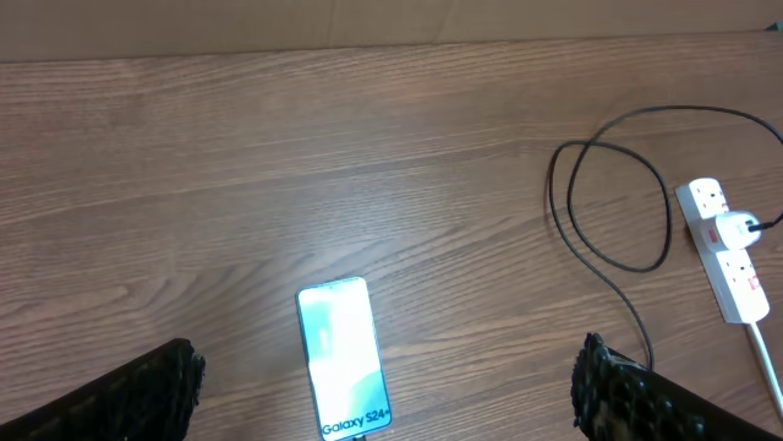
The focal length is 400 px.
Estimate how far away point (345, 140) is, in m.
0.488
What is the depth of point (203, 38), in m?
0.447
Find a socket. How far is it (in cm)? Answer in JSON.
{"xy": [729, 270], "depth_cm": 55.3}
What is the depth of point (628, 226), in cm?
56.1
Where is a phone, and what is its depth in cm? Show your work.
Location: (335, 312)
Opposite edges: (308, 366), (378, 352)
Apparent size = √((378 - 308)² + (366 - 352)²) = 71 px
True size ≈ 7.4 cm
Depth = focal length · true size / apparent size = 400 · 7.4 / 71 = 41.7 cm
